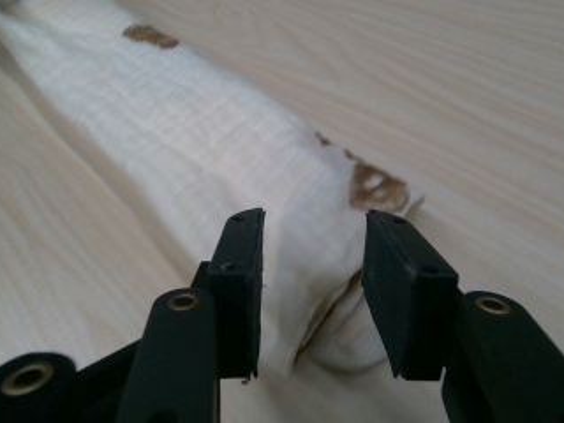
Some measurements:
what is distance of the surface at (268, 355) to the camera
12.2 cm
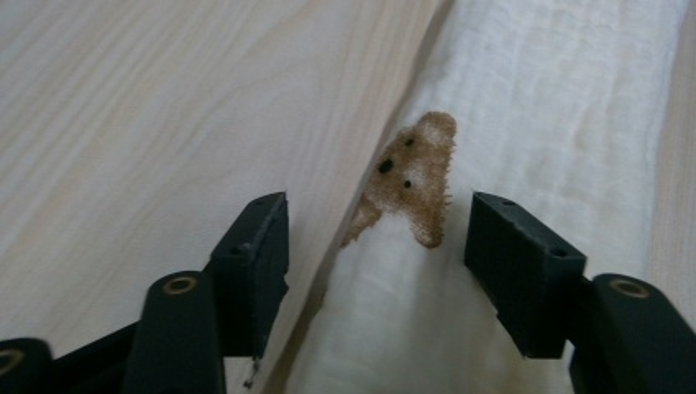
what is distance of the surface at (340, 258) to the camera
11.2 cm
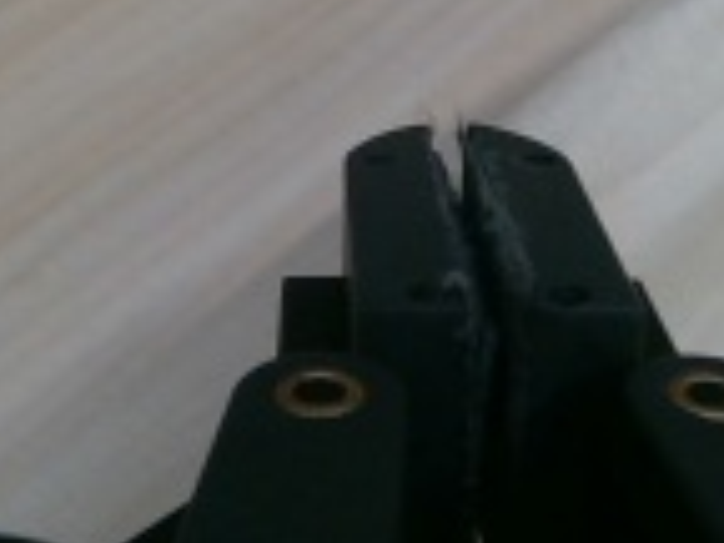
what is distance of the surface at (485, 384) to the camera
8.8 cm
